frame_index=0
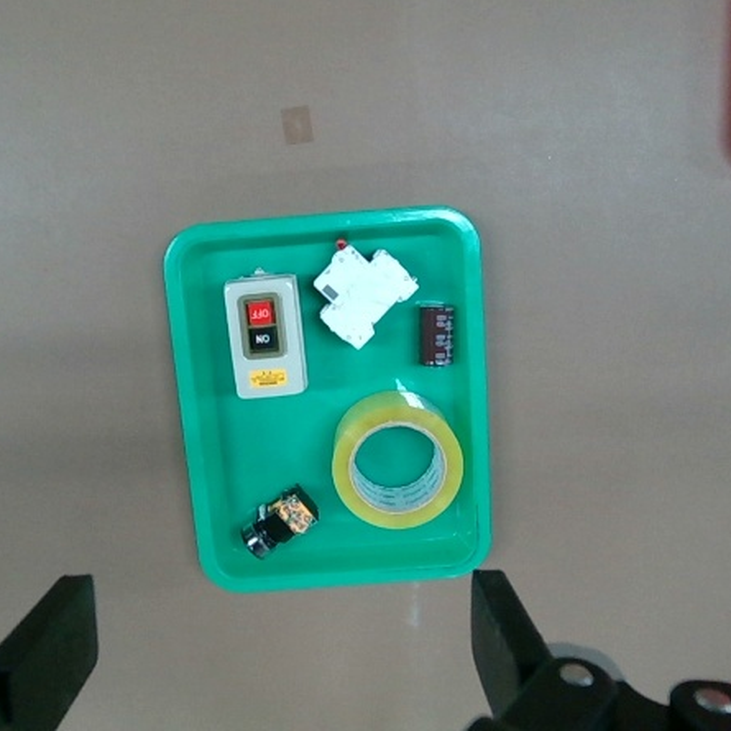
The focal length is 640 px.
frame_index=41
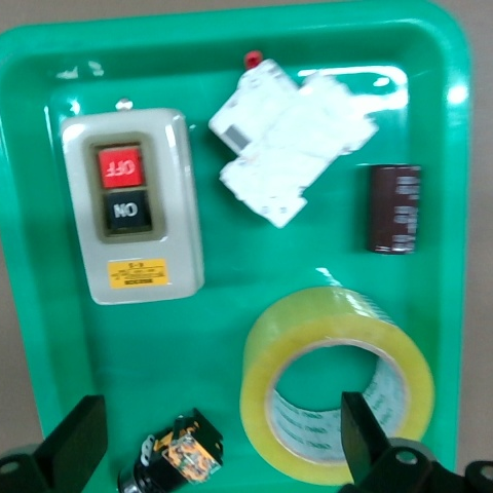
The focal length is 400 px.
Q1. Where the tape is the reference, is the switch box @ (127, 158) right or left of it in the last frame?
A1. Left

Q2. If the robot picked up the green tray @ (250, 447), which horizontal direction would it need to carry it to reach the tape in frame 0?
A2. Right

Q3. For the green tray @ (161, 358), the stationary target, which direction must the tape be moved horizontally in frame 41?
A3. Left

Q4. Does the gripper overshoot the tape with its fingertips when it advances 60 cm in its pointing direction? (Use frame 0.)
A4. Yep

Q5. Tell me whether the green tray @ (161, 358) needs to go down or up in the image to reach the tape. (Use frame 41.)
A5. Down

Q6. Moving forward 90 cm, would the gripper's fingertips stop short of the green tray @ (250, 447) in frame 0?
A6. Nope

